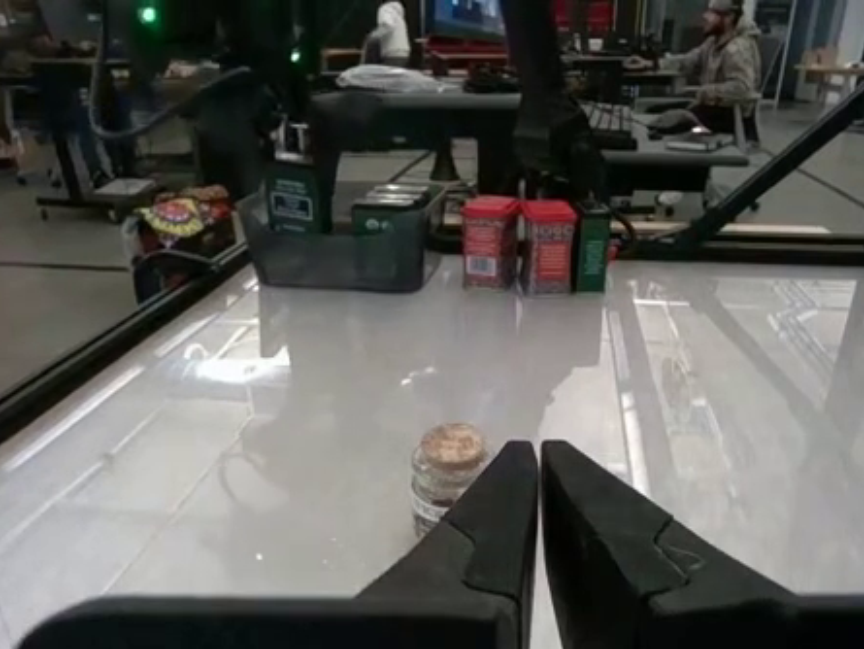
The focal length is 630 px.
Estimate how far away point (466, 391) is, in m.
0.46
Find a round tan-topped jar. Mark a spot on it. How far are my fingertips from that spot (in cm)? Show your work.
Where the fingertips would meet: pixel (539, 466), depth ≈ 11.0 cm
Round tan-topped jar: pixel (451, 473), depth ≈ 27.9 cm
Ahead = object depth - fingertip depth = 27.9 - 11.0 = 16.9 cm
Right of the fingertips ≈ -2.3 cm
Down from the fingertips ≈ 3.3 cm
Straight-line distance = sqrt(ahead^2 + right^2 + down^2) = sqrt(16.9^2 + (-2.3)^2 + 3.3^2) = 17.4 cm
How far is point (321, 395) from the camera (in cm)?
45.1
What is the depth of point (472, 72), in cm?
116.4
